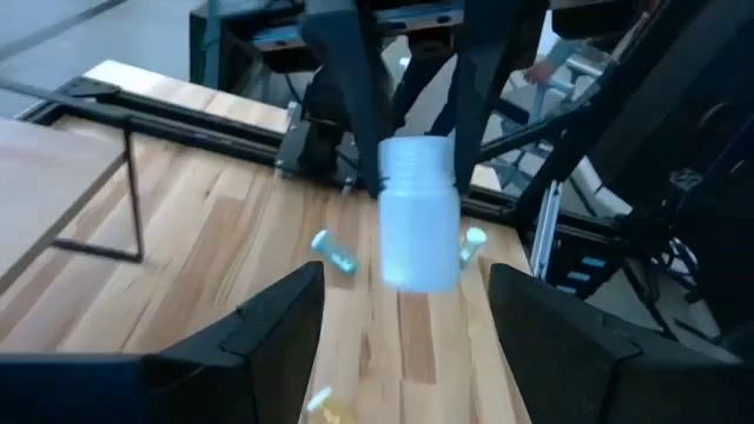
Q1. In the image, to move the white bottle at pixel x=420, y=204 to the yellow bottle at pixel x=321, y=405, is the direction down or up?
A1. down

Q2. For the white bottle at pixel x=420, y=204 to reach the yellow bottle at pixel x=321, y=405, which depth direction relative to the camera is needed: farther or closer?
A2. farther

Q3. Does the white bottle at pixel x=420, y=204 have a width smaller than 0.02m?
A3. no

